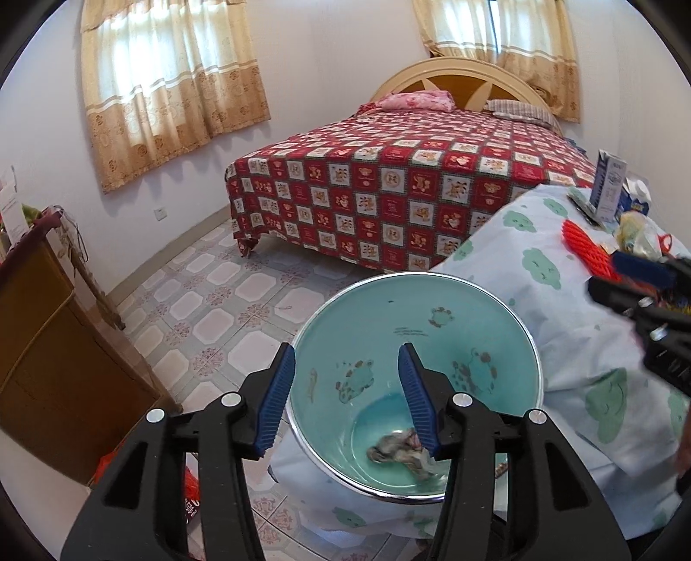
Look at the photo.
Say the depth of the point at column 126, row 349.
27.5 inches from the camera.
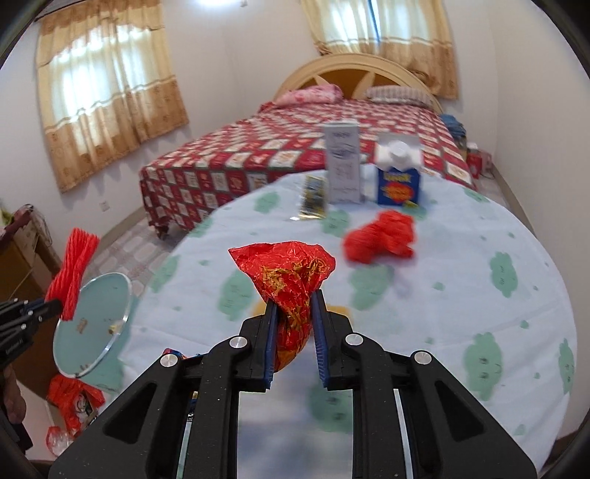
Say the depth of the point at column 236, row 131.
50.1 inches from the camera.
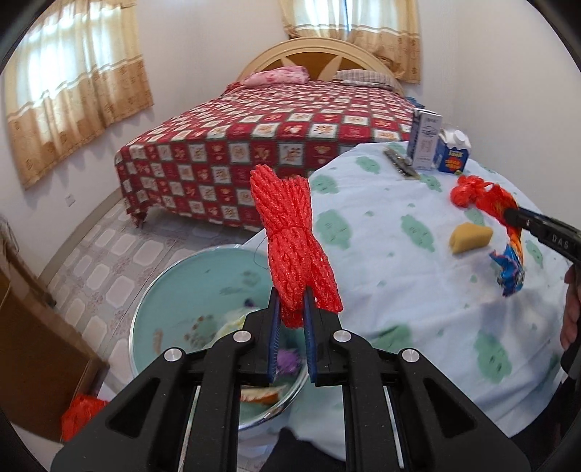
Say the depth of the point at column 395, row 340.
6.5 inches from the camera.
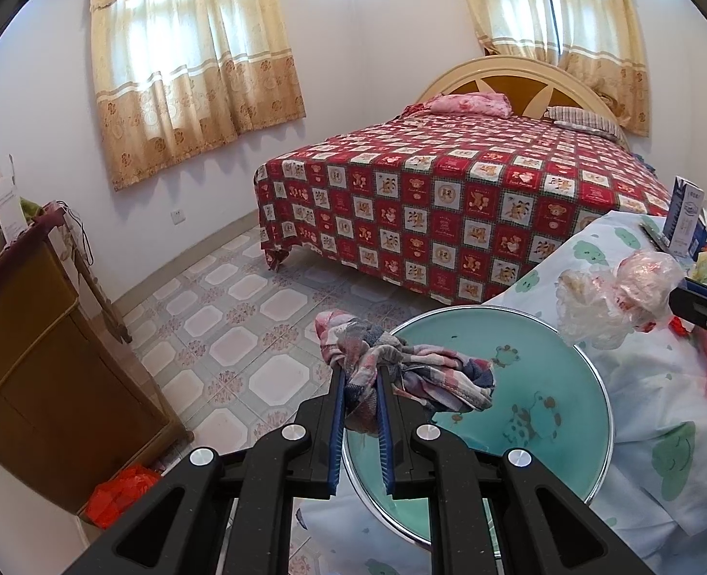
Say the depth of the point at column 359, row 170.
34.8 inches from the camera.
